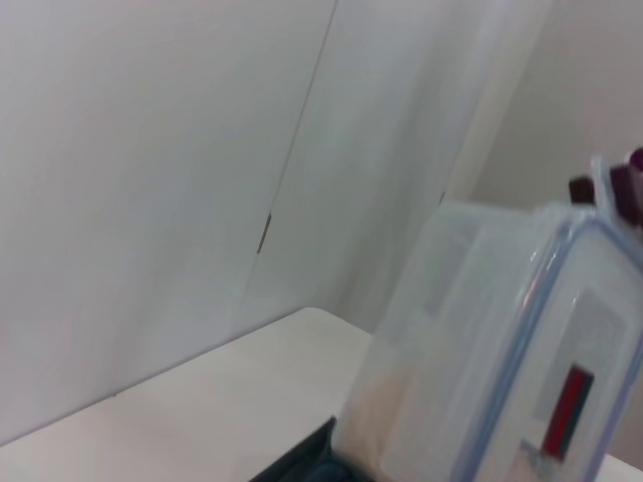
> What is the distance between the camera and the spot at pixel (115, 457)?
The spot at pixel (115, 457) sits about 17.7 in away.
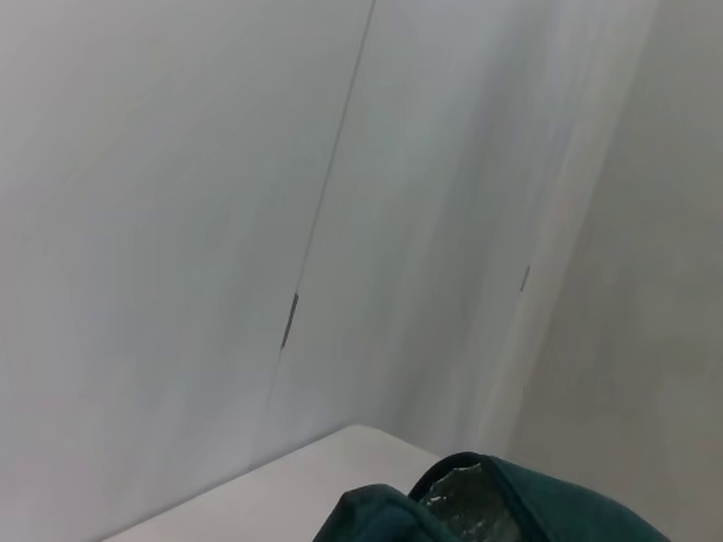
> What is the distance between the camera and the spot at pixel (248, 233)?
The spot at pixel (248, 233) sits about 21.2 in away.
